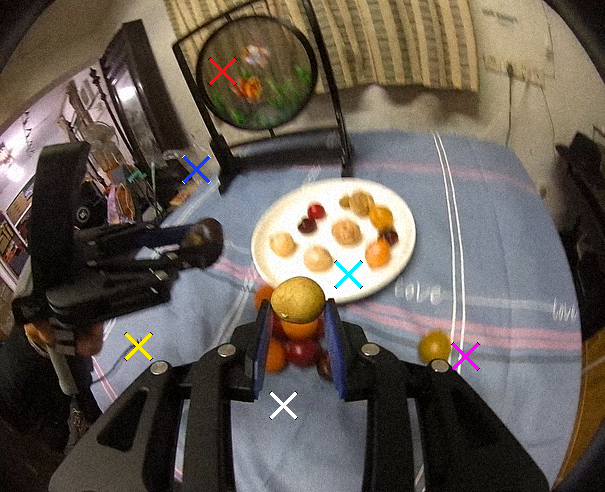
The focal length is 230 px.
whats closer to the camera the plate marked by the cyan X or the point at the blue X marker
the plate marked by the cyan X
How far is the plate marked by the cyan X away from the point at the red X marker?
about 20.3 inches
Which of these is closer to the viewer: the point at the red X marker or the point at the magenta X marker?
the point at the magenta X marker
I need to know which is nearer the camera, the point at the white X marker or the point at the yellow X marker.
the point at the white X marker
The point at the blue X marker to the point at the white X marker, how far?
about 49.6 inches
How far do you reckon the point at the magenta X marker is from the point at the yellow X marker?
about 20.0 inches
